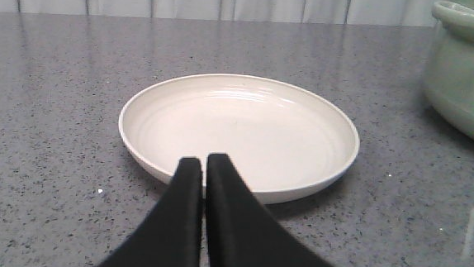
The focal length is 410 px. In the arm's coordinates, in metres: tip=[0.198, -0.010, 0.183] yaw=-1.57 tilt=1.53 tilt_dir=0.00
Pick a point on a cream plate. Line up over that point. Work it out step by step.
Cream plate: at (239, 131)
Spot straight below the gripper: below the image
Offset right in the image ≈ 0.047 m
Offset up in the image ≈ 0.228 m
Image right, in the arm's axes = (cos(yaw), sin(yaw)) = (cos(-1.57), sin(-1.57)) = (0.001, -1.000)
Image up, in the arm's axes = (-sin(yaw), cos(yaw)) = (1.000, 0.001)
Move = offset right * image right + offset up * image up = 0.047 * (0.001, -1.000) + 0.228 * (1.000, 0.001) = (0.228, -0.047) m
New position = tip + move = (0.198, -0.010) + (0.228, -0.047) = (0.426, -0.057) m
Length of the move = sqrt(0.228^2 + (-0.047)^2) = 0.233 m
Lined up before the move (within 0.02 m)? 0.233 >= 0.02, so no
